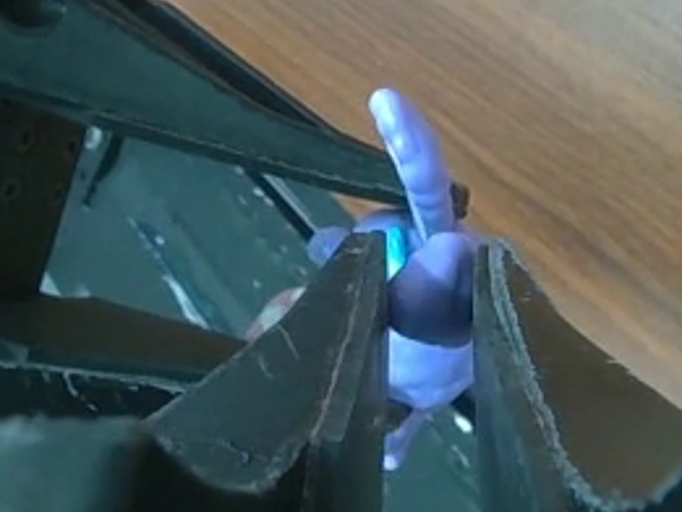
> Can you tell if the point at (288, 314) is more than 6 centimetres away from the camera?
yes
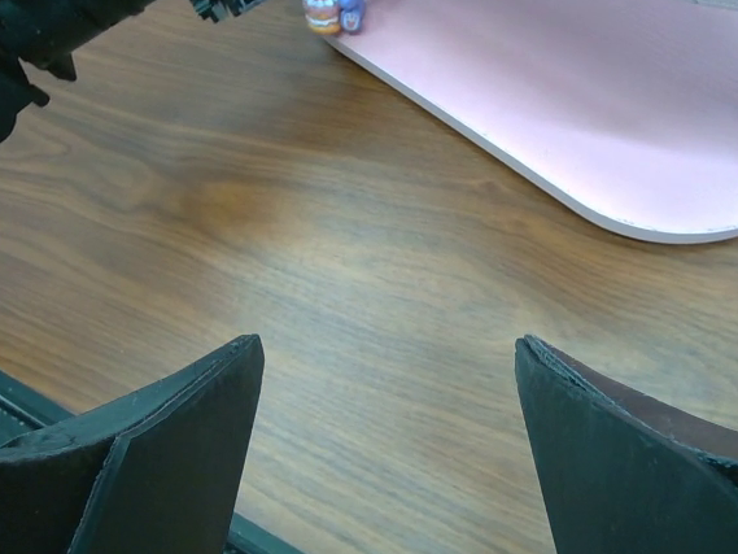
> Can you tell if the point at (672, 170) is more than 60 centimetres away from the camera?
no
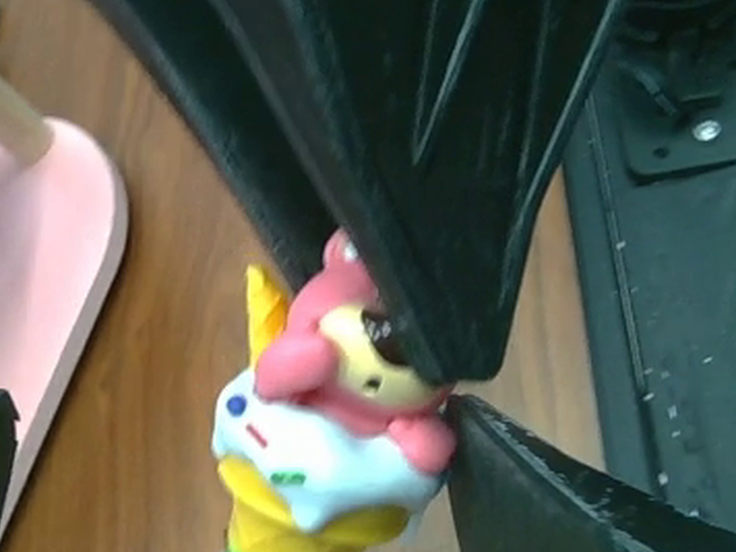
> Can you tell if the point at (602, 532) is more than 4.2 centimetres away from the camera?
yes
